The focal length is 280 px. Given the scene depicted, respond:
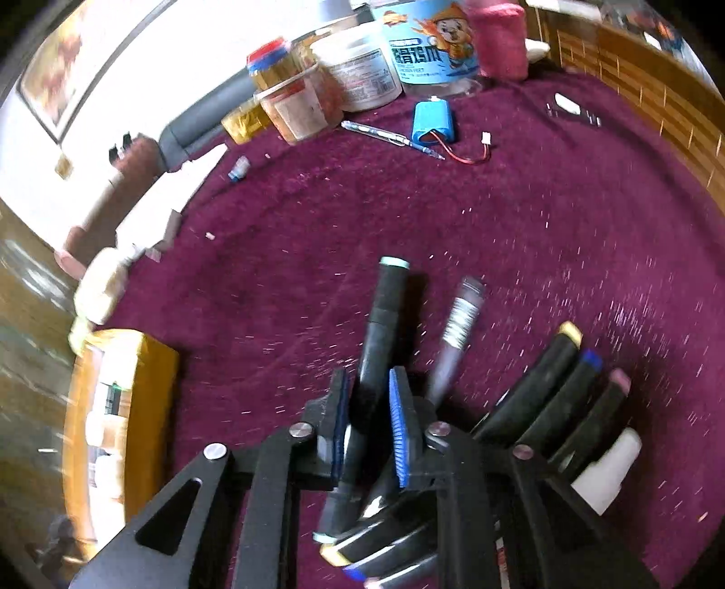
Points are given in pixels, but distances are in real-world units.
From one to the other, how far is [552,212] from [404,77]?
22.4 cm

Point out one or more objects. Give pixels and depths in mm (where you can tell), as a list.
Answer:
- tape roll (244, 120): 348 mm
- grey pen (455, 335): 129 mm
- teal cap (380, 326): 126 mm
- white bottle (607, 466)
- blue battery pack (430, 120): 193 mm

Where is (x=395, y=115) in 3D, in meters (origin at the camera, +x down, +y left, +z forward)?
(-0.199, -0.033, 0.240)

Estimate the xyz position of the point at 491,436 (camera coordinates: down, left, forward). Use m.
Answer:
(0.049, -0.049, 0.090)

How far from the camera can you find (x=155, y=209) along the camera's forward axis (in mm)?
393

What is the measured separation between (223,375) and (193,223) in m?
0.23

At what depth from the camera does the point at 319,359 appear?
150 millimetres

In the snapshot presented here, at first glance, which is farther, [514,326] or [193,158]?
[193,158]

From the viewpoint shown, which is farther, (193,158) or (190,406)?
(193,158)

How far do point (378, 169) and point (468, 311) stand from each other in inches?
5.58

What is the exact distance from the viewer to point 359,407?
11.5 centimetres

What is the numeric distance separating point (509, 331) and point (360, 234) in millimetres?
111

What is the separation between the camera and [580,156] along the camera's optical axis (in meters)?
0.14

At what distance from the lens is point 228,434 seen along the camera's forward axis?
5.76 inches

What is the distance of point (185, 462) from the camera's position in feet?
0.48

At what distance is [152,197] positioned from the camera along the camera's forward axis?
43.8 centimetres

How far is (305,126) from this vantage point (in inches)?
10.18

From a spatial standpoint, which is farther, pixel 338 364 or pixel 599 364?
pixel 338 364
